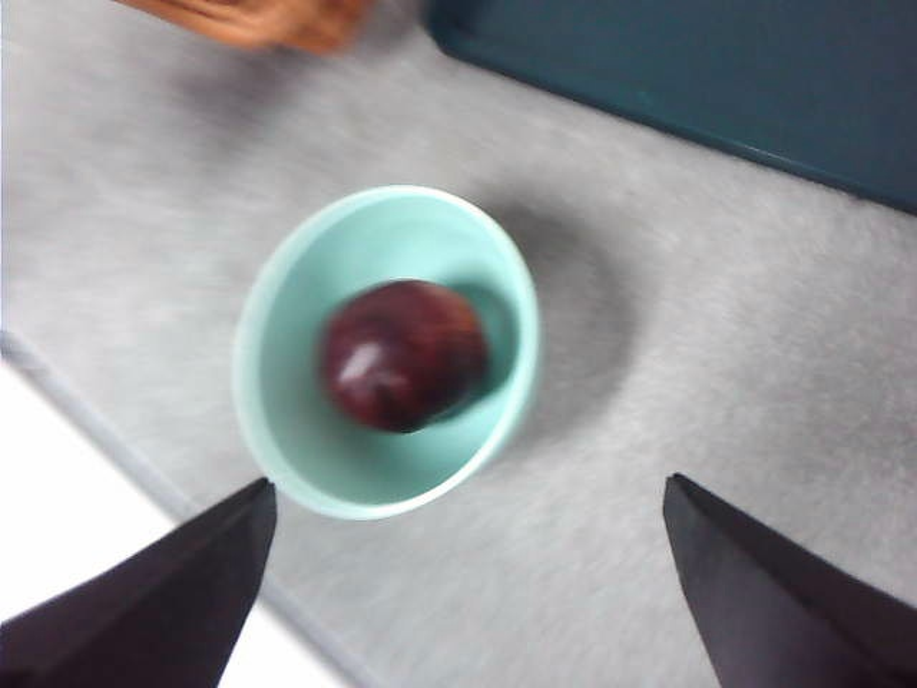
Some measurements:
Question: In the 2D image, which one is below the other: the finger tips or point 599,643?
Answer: Point 599,643 appears below the finger tips in the 2D image.

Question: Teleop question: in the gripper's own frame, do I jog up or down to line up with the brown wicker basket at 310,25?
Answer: Move up.

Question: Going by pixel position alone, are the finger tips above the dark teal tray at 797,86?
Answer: No.

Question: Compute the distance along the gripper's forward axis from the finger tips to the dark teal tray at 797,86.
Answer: 15.6 cm or so.

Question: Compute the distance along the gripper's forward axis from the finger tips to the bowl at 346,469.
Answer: 11.6 cm or so.

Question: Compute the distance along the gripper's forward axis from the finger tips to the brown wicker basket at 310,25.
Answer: 23.9 cm or so.

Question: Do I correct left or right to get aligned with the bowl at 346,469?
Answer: I'm going with left.

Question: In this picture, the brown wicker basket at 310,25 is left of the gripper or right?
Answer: I'm going with left.

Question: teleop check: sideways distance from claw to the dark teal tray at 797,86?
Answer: That's 12.2 cm right.

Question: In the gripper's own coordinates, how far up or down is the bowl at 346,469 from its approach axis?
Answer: Move the gripper 6.7 cm down.

